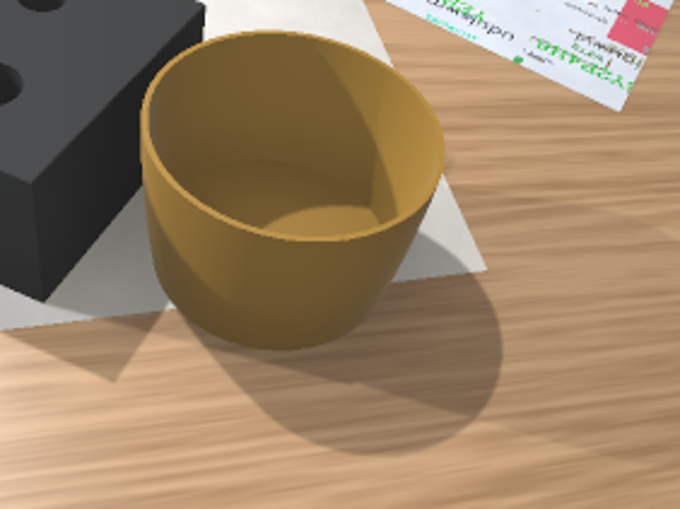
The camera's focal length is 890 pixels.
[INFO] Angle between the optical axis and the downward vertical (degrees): 40
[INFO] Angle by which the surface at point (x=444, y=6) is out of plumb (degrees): 90
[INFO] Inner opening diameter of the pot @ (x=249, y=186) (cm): 11.5
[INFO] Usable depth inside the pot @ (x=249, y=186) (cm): 7.3
